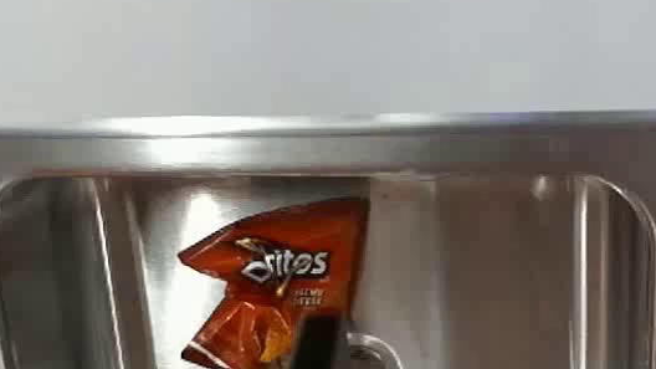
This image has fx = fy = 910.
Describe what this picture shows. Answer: A red Doritos bag lies in a shiny metal sink basin, with a dark object in front of its lower part and a pale surface beyond the rim.
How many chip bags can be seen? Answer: One
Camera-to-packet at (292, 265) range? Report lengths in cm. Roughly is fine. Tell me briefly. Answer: The packet at (292, 265) sits about 62 cm away.
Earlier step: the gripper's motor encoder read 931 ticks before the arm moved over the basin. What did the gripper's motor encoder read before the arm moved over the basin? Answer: 931 ticks
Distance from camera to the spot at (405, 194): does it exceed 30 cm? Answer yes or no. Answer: yes
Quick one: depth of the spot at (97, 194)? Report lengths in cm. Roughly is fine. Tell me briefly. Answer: 67 cm from the camera.
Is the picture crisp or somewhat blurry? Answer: Somewhat blurry
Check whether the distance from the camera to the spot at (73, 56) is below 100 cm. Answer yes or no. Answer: yes
